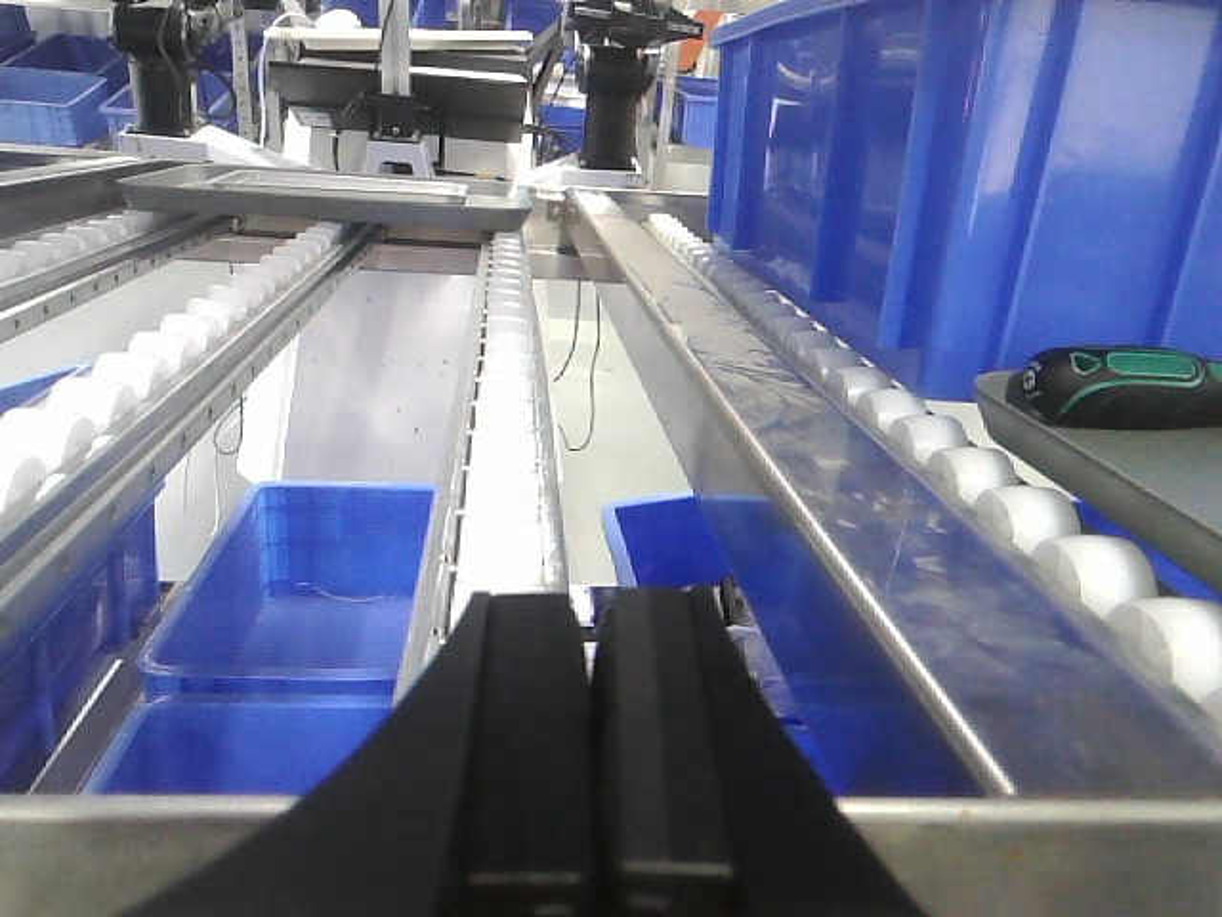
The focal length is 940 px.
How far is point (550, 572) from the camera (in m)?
0.240
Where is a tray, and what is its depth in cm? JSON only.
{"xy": [1108, 449], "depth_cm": 32.8}
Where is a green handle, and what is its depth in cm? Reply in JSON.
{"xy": [1129, 383], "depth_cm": 34.5}
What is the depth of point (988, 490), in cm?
31.0
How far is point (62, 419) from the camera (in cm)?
30.9
